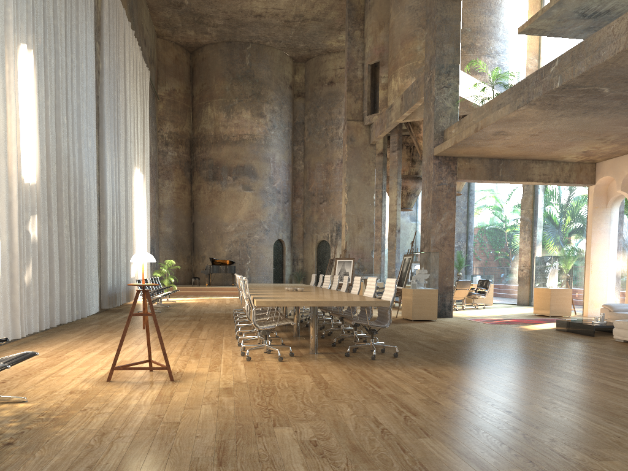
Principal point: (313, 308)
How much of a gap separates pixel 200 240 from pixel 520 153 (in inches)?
675

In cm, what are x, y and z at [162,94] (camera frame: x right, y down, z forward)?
(-694, -984, 2474)

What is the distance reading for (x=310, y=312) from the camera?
23.6ft

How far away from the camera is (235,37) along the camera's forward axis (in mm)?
24302

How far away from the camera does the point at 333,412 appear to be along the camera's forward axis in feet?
14.0

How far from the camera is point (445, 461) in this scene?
3182mm

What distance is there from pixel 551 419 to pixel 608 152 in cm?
1039

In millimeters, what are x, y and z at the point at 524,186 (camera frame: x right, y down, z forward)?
(6984, -4053, 17869)

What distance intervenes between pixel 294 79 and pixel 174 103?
6191mm

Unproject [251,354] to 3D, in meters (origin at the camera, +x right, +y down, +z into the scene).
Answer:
(-0.82, 0.61, 7.14)

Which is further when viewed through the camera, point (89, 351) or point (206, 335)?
point (206, 335)

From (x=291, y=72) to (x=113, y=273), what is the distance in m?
17.0

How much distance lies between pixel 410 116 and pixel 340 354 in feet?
37.5

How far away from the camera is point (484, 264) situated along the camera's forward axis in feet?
121

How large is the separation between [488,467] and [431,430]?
73cm

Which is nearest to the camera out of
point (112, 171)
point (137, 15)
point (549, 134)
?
point (549, 134)

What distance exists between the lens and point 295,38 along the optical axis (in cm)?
2442

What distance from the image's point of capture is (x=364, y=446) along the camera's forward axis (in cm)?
343

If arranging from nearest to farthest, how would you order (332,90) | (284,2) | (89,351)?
(89,351), (284,2), (332,90)

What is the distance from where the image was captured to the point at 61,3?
987 cm

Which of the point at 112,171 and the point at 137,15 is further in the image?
the point at 137,15

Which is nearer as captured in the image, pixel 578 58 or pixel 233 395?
pixel 233 395

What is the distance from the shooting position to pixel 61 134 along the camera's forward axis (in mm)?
9674
